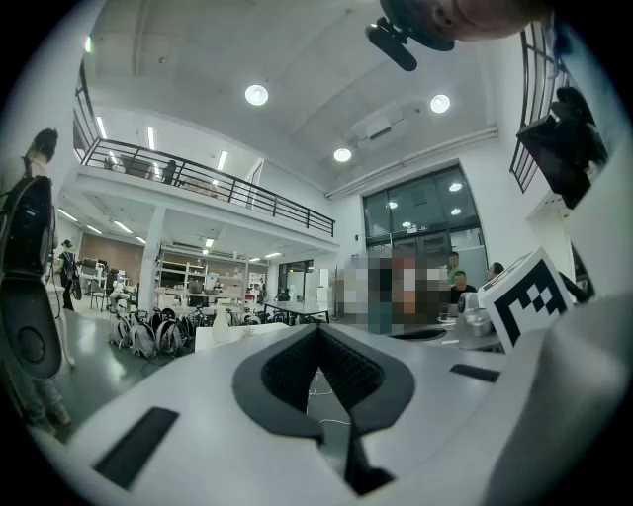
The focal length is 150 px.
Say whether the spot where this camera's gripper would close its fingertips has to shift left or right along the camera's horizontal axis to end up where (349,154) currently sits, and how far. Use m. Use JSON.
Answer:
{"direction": "right", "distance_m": 0.966}

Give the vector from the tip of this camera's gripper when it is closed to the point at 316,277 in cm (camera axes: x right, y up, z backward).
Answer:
(0.1, -87.0, -540.1)

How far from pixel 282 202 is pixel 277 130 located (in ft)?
7.560

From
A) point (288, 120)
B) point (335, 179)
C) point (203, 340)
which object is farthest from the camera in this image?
point (335, 179)

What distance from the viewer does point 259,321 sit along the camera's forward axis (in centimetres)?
256.7

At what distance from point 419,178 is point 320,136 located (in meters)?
3.431

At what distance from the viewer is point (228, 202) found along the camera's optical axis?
3.150 metres

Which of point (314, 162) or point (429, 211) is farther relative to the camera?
point (314, 162)

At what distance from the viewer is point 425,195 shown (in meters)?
3.839

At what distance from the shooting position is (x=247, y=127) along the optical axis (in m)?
3.323

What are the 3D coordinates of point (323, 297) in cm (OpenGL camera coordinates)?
(24.0, -153.1, -488.9)

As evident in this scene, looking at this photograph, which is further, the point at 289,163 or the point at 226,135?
the point at 289,163

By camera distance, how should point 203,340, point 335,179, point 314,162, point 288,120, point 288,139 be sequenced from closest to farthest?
1. point 203,340
2. point 288,120
3. point 288,139
4. point 314,162
5. point 335,179

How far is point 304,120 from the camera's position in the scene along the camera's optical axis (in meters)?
3.479

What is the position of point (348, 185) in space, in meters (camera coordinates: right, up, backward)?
(1.130, 2.391, -4.978)

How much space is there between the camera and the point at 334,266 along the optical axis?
5.012 meters

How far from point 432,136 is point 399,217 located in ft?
9.083

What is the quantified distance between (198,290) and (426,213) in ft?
19.884

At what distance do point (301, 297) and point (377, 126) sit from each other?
6814 millimetres

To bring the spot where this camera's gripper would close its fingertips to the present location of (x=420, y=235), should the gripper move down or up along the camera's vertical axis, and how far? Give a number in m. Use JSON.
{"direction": "up", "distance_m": 0.538}

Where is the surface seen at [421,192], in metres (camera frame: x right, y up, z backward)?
(3.289, 1.895, -3.937)

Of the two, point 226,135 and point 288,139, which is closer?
point 226,135

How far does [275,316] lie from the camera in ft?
9.737

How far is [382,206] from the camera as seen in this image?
4840mm

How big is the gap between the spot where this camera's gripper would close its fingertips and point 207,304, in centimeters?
426.4

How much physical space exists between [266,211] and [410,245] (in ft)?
13.942

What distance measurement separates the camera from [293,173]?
4.689m
